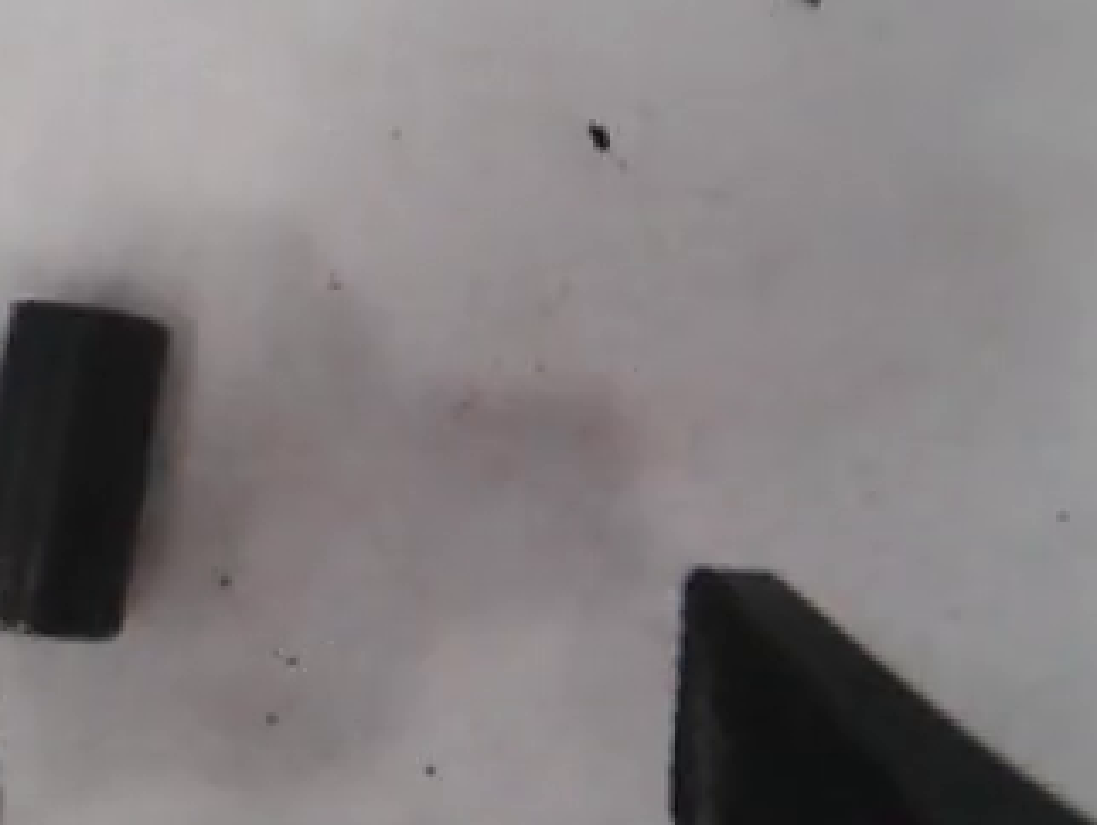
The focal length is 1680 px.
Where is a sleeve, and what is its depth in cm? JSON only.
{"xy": [69, 465], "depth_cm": 17.0}
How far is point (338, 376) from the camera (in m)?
0.19
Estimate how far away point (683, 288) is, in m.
0.19
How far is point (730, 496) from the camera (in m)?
0.19
